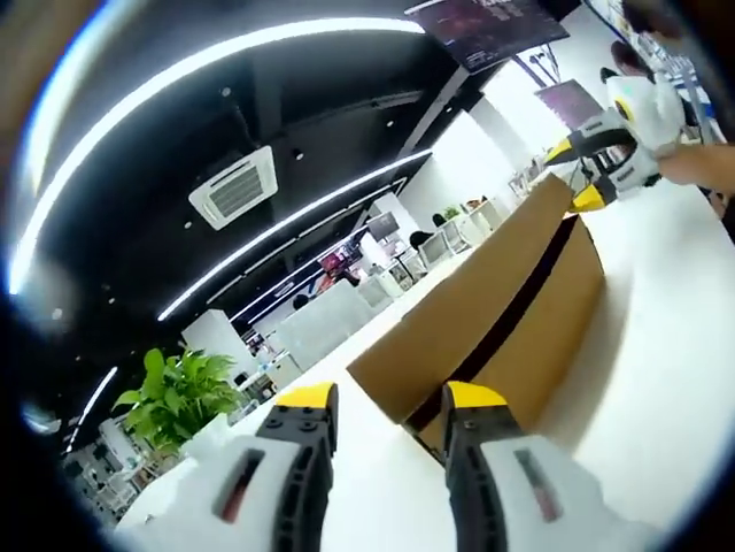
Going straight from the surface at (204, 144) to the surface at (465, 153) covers four hundred ninety-two centimetres.
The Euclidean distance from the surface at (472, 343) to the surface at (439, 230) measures three hundred one centimetres.
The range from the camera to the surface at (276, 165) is two hundred fifty-six centimetres.
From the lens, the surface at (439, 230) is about two hundred ninety-nine centimetres away.
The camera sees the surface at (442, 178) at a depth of five hundred forty-eight centimetres.
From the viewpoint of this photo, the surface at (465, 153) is four hundred sixty-three centimetres away.
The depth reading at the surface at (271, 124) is one hundred ninety-four centimetres.
